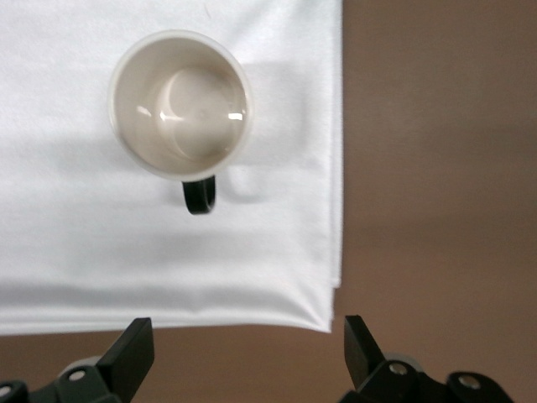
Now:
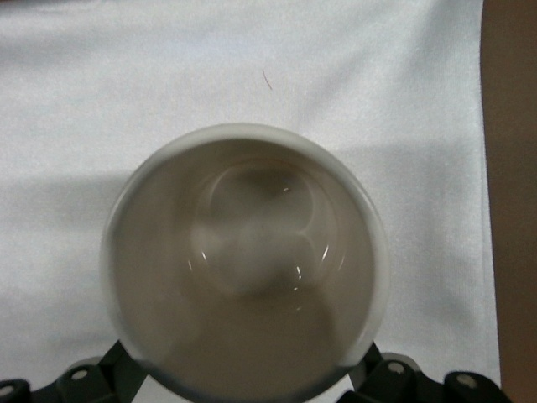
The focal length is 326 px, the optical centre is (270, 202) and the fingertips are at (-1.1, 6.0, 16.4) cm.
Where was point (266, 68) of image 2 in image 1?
[207, 3]
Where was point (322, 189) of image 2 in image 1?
[240, 87]
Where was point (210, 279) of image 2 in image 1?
[168, 141]
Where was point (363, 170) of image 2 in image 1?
[268, 77]
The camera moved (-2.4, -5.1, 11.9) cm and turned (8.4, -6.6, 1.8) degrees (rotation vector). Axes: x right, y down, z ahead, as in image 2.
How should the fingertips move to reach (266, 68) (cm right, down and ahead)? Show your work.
In image 1: (207, 3)
Lens distortion: small, but there's too little parallax to triangulate reliably
Depth: about 18.3 cm
Right of the camera = (x - centre x) * depth / focal length = (266 - 270) * 18.3 / 326 = -0.2 cm
Down from the camera = (y - centre y) * depth / focal length = (68 - 202) * 18.3 / 326 = -7.5 cm
From the fingertips = (right, down, depth) - fingertips = (-0.2, -7.5, 18.3) - (-1.1, 6.0, 16.4) = (0.9, -13.5, 1.9) cm
Would closing now pinch that exact spot? no
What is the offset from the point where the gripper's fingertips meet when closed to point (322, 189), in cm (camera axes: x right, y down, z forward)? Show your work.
In image 1: (240, 87)
Lens distortion: small
With the camera's turn undone = (240, 87) rotated by (-8.4, 6.6, -1.8) degrees = (275, 139)
Shift in y = 139 - 189 = -50 px
Pixels from centre = 139 - 202 = -63 px
Depth = (focal length * move down - pixels from centre * move ahead) / shift = (326 * (-5.1) - (-63) * 11.9) / (-50) = (-1662.6 - (-749.7)) / (-50) = -912.9 / (-50) = 18.3 cm
Right of the camera = (x - centre x) * depth / focal length = (322 - 270) * 18.3 / 326 = 2.9 cm
Down from the camera = (y - centre y) * depth / focal length = (189 - 202) * 18.3 / 326 = -0.7 cm
From the fingertips = (right, down, depth) - fingertips = (2.9, -0.7, 18.3) - (-1.1, 6.0, 16.4) = (4.0, -6.7, 1.9) cm
Would closing now pinch that exact spot? no
